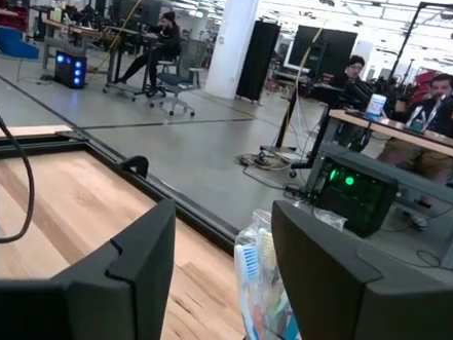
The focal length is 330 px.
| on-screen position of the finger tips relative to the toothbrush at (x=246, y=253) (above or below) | above |
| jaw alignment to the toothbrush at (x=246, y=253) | right by 0.029 m / down by 0.095 m |
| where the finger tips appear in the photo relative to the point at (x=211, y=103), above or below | below |
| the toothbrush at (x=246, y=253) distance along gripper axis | 0.107 m |
